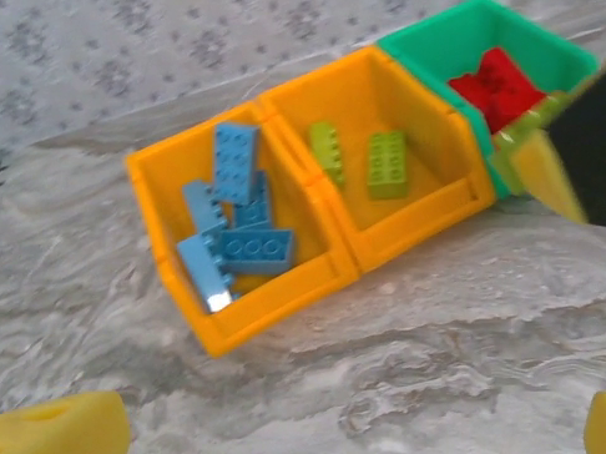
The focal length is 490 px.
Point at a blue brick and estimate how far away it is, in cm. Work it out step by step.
Pixel: (251, 252)
Endpoints: (256, 231), (256, 273)
Size in the image = 273 - 231 = 42 px
Physical size ~ 3.6 cm
Distance = focal length * physical size / size in the image = 490 * 3.6 / 42 = 42.0 cm
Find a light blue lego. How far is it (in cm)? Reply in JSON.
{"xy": [254, 216], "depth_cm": 41.5}
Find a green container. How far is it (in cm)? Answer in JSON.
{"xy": [443, 48], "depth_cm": 46.5}
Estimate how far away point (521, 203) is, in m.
0.406
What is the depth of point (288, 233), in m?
0.396
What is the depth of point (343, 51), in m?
0.585
